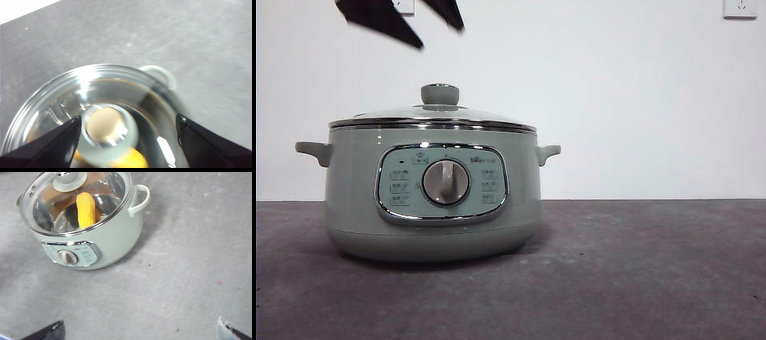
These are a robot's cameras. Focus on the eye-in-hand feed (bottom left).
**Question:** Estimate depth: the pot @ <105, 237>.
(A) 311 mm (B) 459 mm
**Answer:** B

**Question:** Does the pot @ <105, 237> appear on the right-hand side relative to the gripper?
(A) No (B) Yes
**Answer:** A

